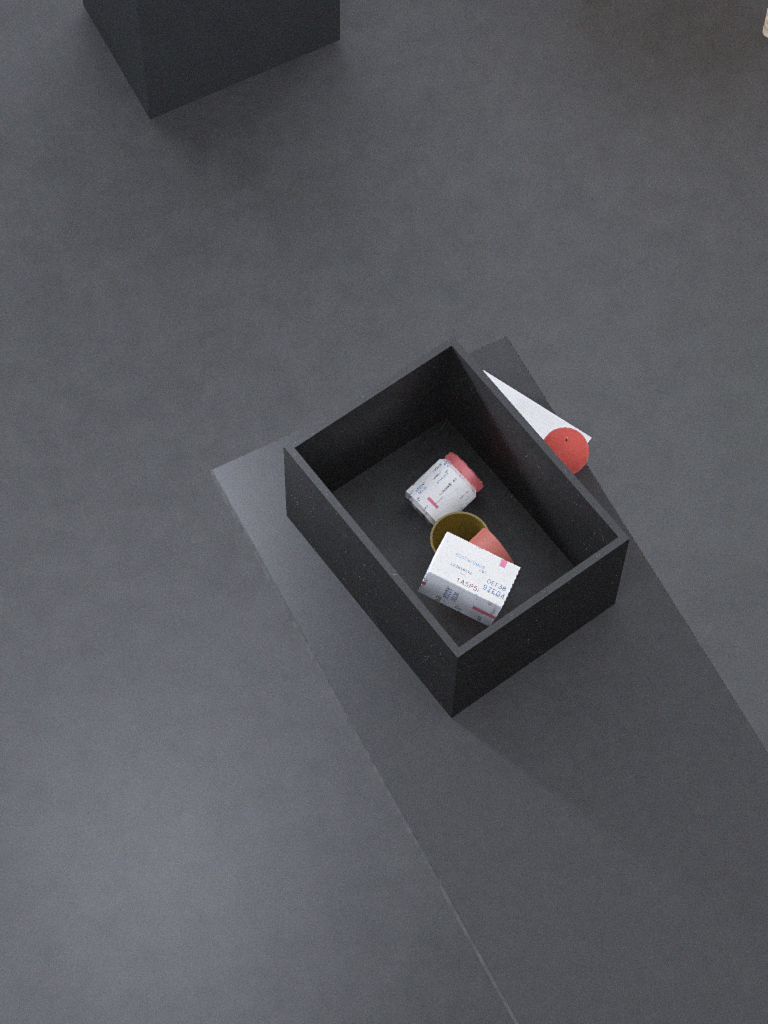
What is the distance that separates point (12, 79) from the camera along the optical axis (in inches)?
205.81

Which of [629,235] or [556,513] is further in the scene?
[629,235]

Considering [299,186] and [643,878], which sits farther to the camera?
[299,186]

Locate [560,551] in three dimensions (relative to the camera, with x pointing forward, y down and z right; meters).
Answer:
(3.844, 0.058, 0.259)

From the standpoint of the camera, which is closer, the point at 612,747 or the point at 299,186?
the point at 612,747

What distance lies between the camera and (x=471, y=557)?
3.612 meters

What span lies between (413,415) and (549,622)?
0.394 meters

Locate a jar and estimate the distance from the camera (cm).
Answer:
(444,489), 379.3 cm

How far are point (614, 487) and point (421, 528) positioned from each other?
1.055 meters

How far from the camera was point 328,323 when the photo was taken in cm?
498.9

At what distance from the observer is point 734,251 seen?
16.643ft

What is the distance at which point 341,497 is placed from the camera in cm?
387.8

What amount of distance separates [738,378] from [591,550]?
1306 millimetres

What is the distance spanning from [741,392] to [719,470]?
173 mm

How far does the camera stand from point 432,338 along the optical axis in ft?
16.331

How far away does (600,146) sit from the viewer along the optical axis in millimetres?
5176

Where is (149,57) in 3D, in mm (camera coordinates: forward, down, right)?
(5011, -869, -449)

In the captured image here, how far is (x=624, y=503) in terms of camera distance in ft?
15.841
